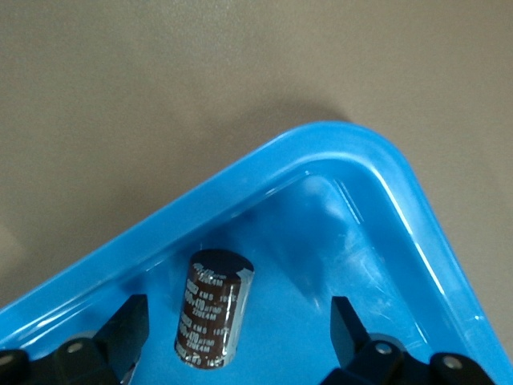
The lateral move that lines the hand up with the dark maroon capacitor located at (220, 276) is 0.6 cm left.
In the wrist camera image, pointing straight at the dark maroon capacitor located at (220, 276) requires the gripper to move up.
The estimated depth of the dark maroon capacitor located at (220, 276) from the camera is 12.7 cm.
